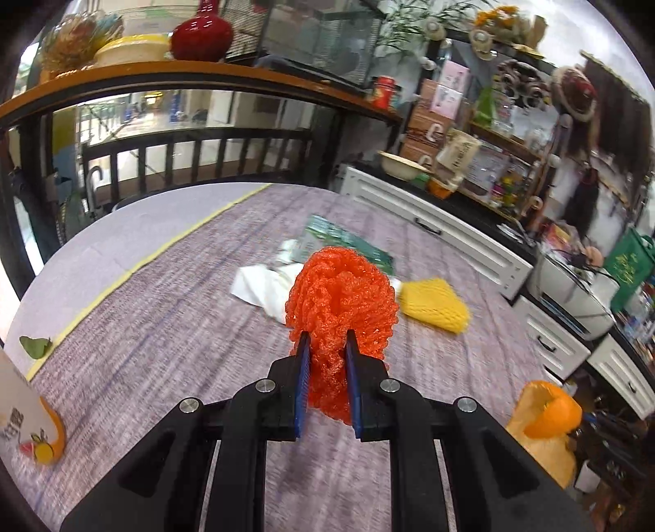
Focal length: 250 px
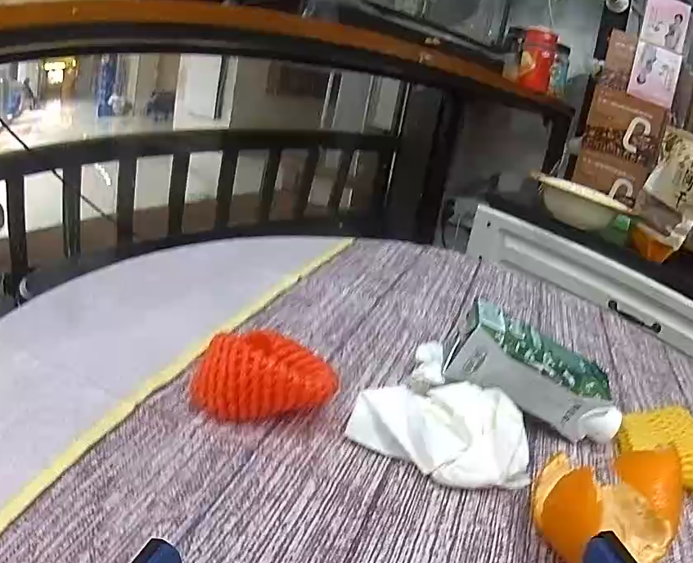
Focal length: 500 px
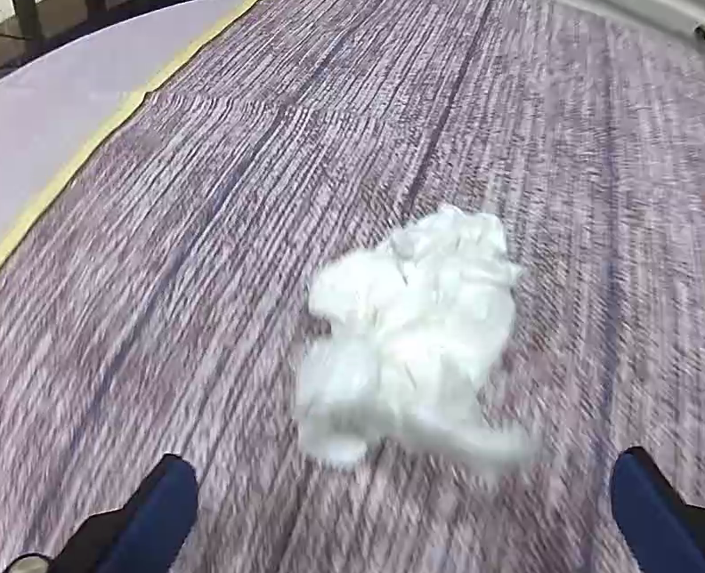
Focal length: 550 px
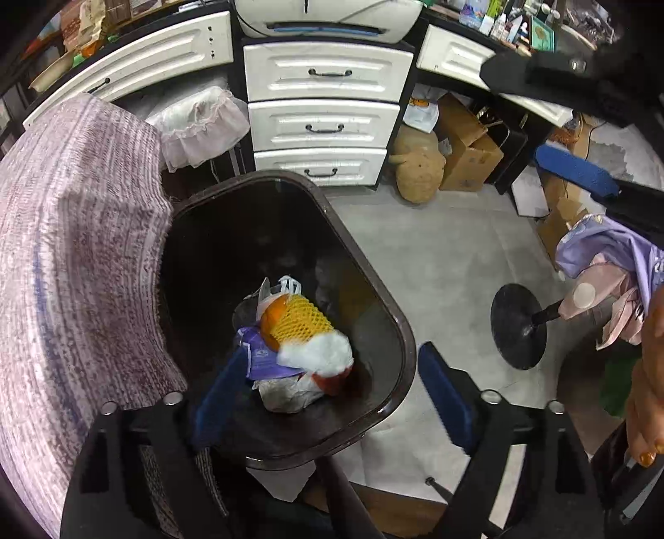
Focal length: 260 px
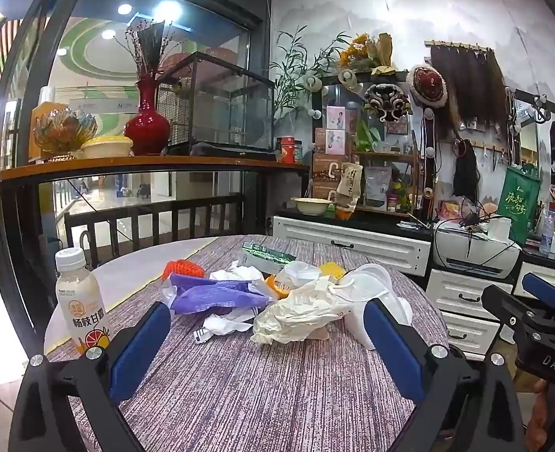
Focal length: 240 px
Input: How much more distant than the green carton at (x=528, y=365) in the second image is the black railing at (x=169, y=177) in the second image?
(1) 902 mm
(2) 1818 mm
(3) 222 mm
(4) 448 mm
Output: 1
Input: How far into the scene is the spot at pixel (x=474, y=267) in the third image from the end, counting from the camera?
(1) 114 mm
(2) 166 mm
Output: 2
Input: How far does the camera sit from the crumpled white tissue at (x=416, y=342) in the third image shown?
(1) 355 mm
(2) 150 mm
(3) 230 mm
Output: 2
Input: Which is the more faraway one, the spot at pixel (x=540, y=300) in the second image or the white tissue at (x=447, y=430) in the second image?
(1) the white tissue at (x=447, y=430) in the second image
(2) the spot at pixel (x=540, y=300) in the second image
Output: 2
